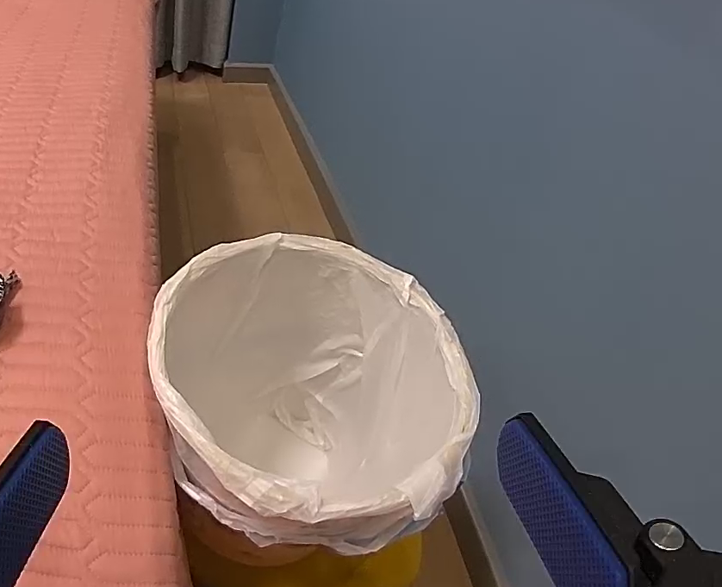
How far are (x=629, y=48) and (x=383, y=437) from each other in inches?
19.14

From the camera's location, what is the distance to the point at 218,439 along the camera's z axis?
507 mm

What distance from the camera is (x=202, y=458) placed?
30.0cm

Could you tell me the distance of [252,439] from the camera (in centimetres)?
51.6

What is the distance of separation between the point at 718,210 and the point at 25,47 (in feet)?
3.090

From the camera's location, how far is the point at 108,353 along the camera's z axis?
0.356 metres

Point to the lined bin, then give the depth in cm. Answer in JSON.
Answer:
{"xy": [317, 383], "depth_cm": 55.2}

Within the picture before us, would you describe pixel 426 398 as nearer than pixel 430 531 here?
Yes

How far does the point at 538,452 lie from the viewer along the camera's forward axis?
0.331 feet

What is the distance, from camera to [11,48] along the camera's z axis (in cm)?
64.4

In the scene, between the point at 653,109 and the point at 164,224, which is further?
the point at 164,224

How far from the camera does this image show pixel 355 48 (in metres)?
1.135

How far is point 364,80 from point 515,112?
0.517 m

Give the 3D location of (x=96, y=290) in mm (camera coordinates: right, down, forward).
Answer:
(-210, -2, 391)

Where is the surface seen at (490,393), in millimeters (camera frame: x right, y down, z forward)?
(200, 151, 794)

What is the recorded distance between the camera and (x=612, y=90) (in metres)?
0.525

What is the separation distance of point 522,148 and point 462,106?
0.163 m

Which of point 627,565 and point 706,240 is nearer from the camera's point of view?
point 627,565
